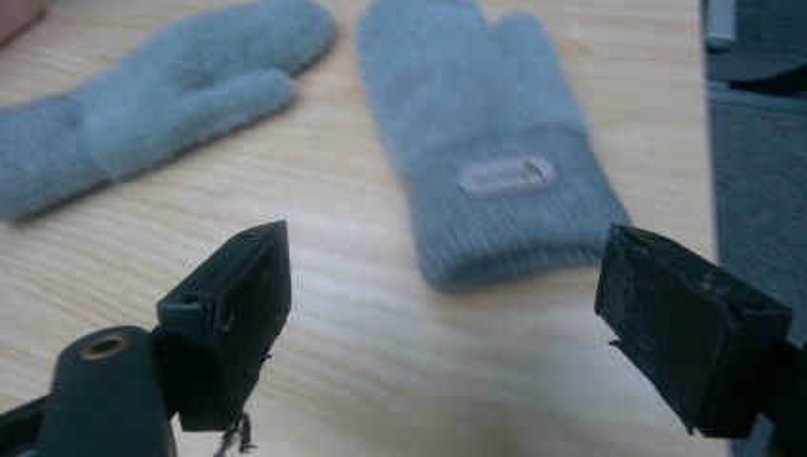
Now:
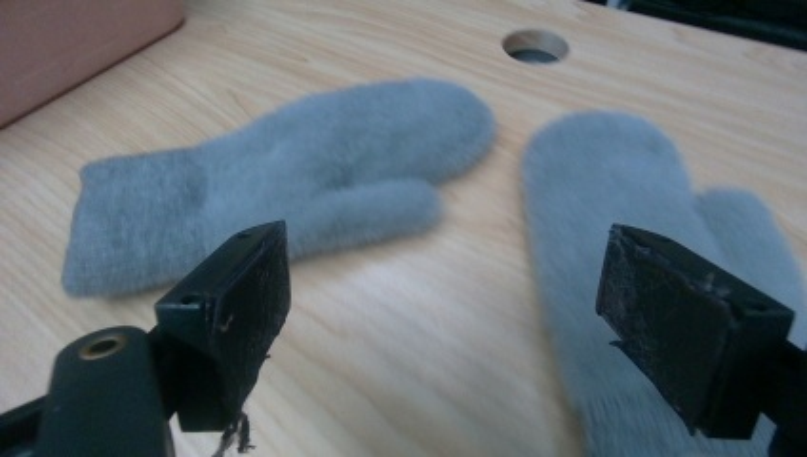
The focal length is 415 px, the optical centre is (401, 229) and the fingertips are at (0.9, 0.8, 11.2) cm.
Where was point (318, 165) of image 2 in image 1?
[178, 72]
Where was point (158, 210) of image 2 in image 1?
[40, 133]
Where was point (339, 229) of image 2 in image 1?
[206, 115]
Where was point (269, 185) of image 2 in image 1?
[138, 97]
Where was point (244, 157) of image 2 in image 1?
[113, 84]
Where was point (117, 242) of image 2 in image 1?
[5, 163]
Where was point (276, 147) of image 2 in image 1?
[140, 70]
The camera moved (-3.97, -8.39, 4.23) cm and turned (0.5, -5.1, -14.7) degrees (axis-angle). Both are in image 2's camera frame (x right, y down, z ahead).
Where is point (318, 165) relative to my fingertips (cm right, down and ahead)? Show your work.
Same point in image 1: (178, 72)
Lens distortion: small
With the camera's turn undone = (178, 72) rotated by (-0.5, 5.1, 14.7) degrees = (268, 37)
Disparity in y = 37 - 165 = -128 px
Pixels from centre = 37 - 229 = -192 px
Depth = (focal length * move down - pixels from centre * move ahead) / disparity = (415 * (-8.39) - (-192) * 4.23) / (-128) = (-3481.85 - (-812.16)) / (-128) = -2669.69 / (-128) = 20.9 cm
Right of the camera = (x - centre x) * depth / focal length = (318 - 401) * 20.9 / 415 = -4.2 cm
Down from the camera = (y - centre y) * depth / focal length = (165 - 229) * 20.9 / 415 = -3.2 cm
Offset = (right, down, depth) - fingertips = (-4.2, -3.2, 20.9) - (0.9, 0.8, 11.2) = (-5.1, -4.0, 9.7) cm
Is that point where the fingertips would close? no
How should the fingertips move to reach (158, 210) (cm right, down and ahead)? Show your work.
Same point in image 1: (40, 133)
Lens distortion: small
With the camera's turn undone = (40, 133) rotated by (-0.5, 5.1, 14.7) degrees = (133, 65)
Disparity in y = 65 - 210 = -145 px
Pixels from centre = 65 - 229 = -164 px
Depth = (focal length * move down - pixels from centre * move ahead) / disparity = (415 * (-8.39) - (-164) * 4.23) / (-145) = (-3481.85 - (-693.72)) / (-145) = -2788.13 / (-145) = 19.2 cm
Right of the camera = (x - centre x) * depth / focal length = (158 - 401) * 19.2 / 415 = -11.2 cm
Down from the camera = (y - centre y) * depth / focal length = (210 - 229) * 19.2 / 415 = -0.9 cm
Offset = (right, down, depth) - fingertips = (-11.2, -0.9, 19.2) - (0.9, 0.8, 11.2) = (-12.1, -1.7, 8.0) cm
Is that point where the fingertips would close? no
